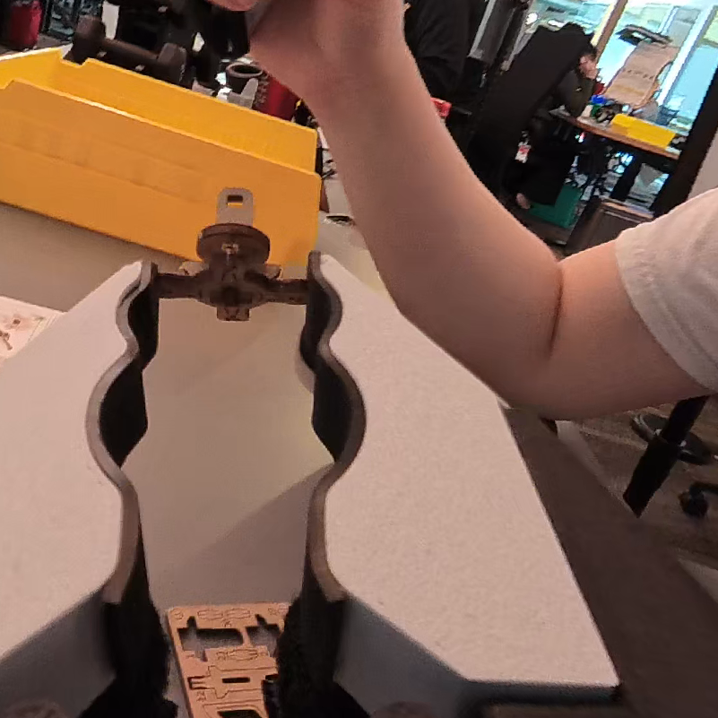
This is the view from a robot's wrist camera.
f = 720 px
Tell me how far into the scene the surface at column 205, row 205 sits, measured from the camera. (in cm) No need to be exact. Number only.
56
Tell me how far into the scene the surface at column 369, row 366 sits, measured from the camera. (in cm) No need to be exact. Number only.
10
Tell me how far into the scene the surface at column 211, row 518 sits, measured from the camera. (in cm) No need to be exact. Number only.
32
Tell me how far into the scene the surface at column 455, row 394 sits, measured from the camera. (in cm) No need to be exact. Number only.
10
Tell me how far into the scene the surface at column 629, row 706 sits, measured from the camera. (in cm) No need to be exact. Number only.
7
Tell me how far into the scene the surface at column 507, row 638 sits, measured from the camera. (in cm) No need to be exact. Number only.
7
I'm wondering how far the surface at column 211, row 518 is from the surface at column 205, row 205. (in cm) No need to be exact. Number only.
31
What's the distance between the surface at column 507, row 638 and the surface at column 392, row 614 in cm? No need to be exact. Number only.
1
